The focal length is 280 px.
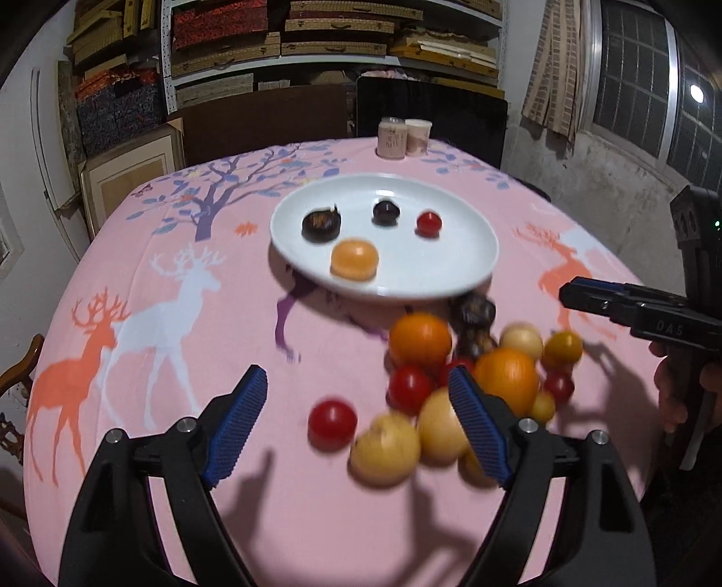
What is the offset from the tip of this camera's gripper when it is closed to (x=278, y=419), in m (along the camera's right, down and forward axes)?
(-0.053, 0.048, 0.041)

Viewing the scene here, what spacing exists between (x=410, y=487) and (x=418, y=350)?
92 millimetres

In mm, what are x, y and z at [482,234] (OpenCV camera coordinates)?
(151, -77, 306)

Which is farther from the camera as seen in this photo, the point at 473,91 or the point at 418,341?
the point at 473,91

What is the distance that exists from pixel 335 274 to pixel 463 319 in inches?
4.81

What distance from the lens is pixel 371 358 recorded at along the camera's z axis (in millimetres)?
211

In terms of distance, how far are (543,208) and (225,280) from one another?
537 millimetres

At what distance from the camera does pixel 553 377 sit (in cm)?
17.6

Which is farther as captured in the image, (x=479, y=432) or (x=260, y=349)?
(x=260, y=349)

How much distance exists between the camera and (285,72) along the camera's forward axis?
101.7cm

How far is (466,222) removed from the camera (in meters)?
0.332

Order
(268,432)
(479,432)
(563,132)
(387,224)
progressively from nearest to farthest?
(479,432)
(268,432)
(387,224)
(563,132)

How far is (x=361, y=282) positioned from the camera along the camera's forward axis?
0.258 metres

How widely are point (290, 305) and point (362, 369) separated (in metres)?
0.089

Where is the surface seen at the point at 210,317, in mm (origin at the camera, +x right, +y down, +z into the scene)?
(-135, 18, 231)

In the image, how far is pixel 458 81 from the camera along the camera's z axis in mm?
1160

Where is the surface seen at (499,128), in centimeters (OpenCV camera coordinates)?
(91.8, -108.9, 137.3)

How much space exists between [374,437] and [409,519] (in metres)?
0.063

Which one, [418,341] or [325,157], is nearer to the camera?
[418,341]

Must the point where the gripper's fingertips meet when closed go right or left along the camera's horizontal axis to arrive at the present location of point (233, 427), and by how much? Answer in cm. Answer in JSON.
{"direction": "left", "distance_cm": 4.0}

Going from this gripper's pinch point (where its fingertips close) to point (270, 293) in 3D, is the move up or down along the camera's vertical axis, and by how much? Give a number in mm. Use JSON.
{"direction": "up", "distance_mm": 38}

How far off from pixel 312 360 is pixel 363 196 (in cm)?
26.4

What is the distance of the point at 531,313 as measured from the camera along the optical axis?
0.249 metres

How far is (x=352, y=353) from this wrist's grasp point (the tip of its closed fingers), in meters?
0.083

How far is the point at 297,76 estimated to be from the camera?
1.055 meters

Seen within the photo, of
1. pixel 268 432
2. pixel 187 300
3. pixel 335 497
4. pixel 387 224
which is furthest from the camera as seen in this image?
pixel 387 224

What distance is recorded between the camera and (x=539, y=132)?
3.920 feet
